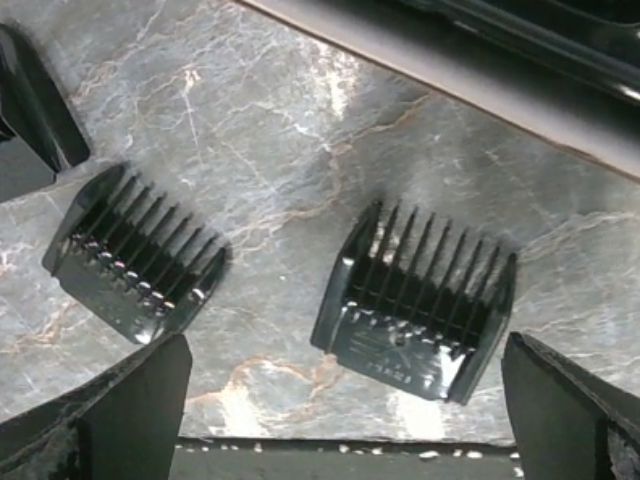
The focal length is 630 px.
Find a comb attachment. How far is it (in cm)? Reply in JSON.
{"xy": [416, 306], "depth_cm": 17.1}
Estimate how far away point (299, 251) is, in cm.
18.4
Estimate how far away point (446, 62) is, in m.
0.094
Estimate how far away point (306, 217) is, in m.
0.178
